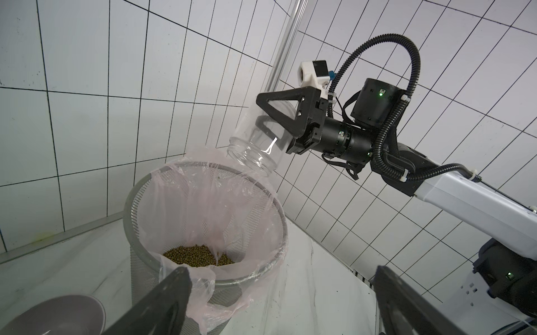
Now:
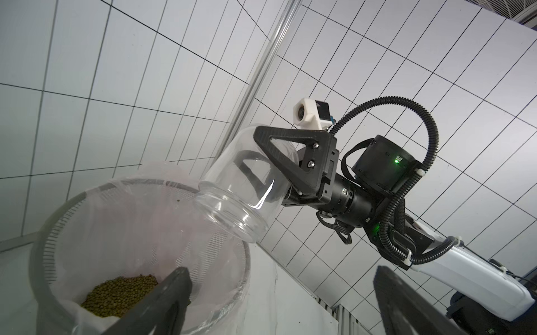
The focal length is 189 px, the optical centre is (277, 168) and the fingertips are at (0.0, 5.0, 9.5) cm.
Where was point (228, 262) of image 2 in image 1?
[267, 230]
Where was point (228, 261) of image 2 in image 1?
[268, 229]
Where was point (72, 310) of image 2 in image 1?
[157, 257]
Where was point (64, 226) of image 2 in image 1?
[141, 199]
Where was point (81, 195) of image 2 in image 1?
[148, 176]
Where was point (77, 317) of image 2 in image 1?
[161, 261]
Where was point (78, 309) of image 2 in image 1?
[160, 256]
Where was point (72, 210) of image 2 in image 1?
[143, 188]
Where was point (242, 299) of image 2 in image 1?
[283, 259]
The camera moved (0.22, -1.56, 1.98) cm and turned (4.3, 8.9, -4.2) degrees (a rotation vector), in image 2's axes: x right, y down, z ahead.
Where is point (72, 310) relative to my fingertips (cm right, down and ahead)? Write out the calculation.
In image 1: (157, 257)
Lens distortion: small
Without the rotation = (157, 257) rotated by (-4.3, -8.9, 4.2) degrees = (96, 276)
Shift in y = 276 − 310 = -34 px
Pixels from centre = 276 − 168 = 108 px
Depth = (focal length × move down − pixels from centre × move ahead) ÷ shift = (189 × (-1.56) − 108 × 1.98) ÷ (-34) = (-294.84 − 213.84) ÷ (-34) = -508.68 ÷ (-34) = 15.0 cm
Right of the camera ≈ -16.4 cm
Down from the camera ≈ 10.6 cm
From the fingertips = (right, down, depth) − fingertips = (-16.4, 10.6, 15.0) − (0.0, 5.0, 9.5) = (-16.4, 5.6, 5.5) cm
Would closing now pinch that exact spot? no
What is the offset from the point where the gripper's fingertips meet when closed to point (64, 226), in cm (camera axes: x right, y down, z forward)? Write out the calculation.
In image 1: (141, 199)
Lens distortion: small
Without the rotation = (141, 199) rotated by (-4.3, -8.9, 4.2) degrees = (85, 206)
Shift in x = 85 − 64 = 21 px
Pixels from centre = 85 − 277 = -192 px
Depth = (focal length × move right − pixels from centre × move ahead) ÷ shift = (189 × 0.22 − (-192) × 1.98) ÷ 21 = (41.58 − (-380.16)) ÷ 21 = 421.74 ÷ 21 = 20.1 cm
Right of the camera ≈ -22.8 cm
Down from the camera ≈ 5.8 cm
From the fingertips = (right, down, depth) − fingertips = (-22.8, 5.8, 20.1) − (0.0, 5.0, 9.5) = (-22.8, 0.8, 10.6) cm
Would closing now pinch that exact spot? no
